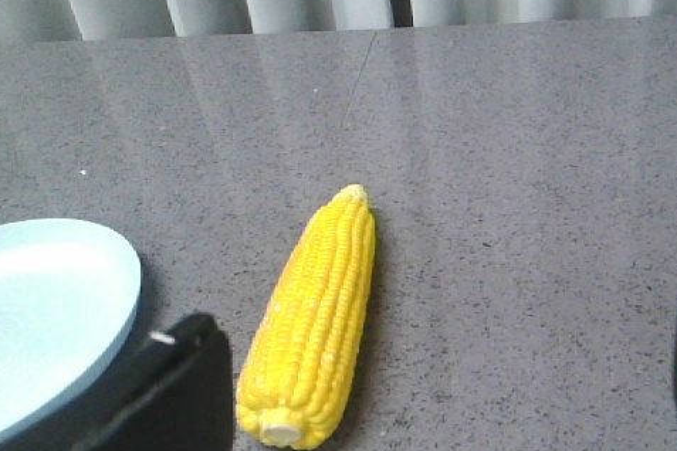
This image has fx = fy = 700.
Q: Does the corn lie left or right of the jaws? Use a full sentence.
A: The corn lies to the gripper's left.
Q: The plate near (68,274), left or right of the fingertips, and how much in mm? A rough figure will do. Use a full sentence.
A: The lateral shift required before the jaws line up with the plate is 239 millimeters left.
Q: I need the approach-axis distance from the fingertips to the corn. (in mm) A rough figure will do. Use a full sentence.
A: The along-axis distance from the fingertips to the corn works out to 162 millimeters.
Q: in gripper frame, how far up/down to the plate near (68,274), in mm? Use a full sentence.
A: For the arm to point straight at the plate near (68,274), its up/down shift in the gripper frame is 146 millimeters down.
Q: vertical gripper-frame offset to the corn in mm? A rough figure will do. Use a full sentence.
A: In the eye-in-hand camera, the up/down gap between the gripper's aim and the corn is 122 millimeters down.
